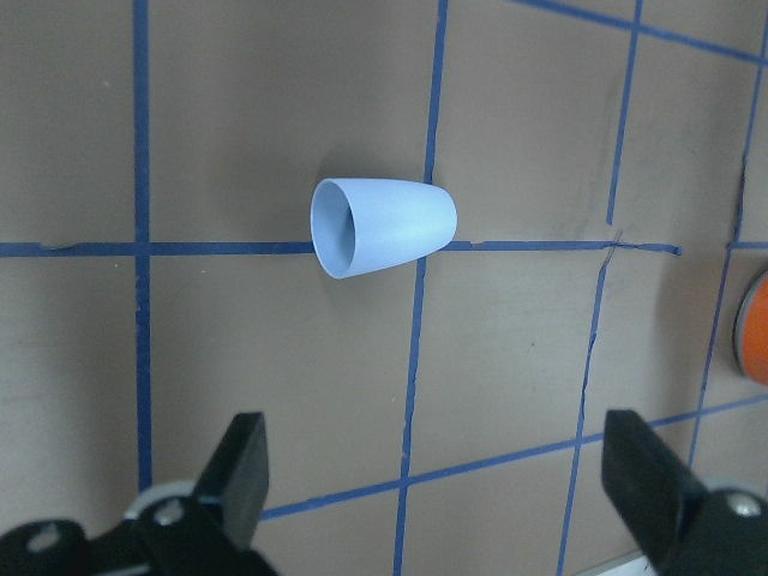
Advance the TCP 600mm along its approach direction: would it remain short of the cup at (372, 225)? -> nope
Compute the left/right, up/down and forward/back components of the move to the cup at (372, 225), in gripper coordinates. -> 34mm to the left, then 29mm up, then 269mm forward
